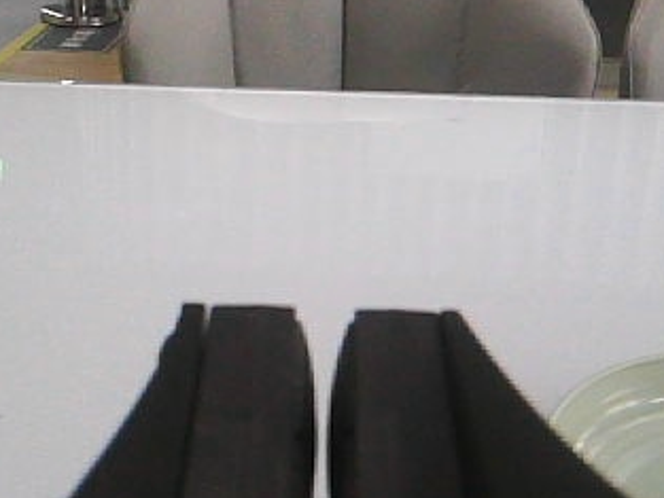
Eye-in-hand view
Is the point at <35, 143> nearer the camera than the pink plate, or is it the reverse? I don't see the pink plate anywhere in the frame.
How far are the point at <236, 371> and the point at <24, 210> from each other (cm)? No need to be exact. I get 57 cm.
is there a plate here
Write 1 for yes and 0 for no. 1
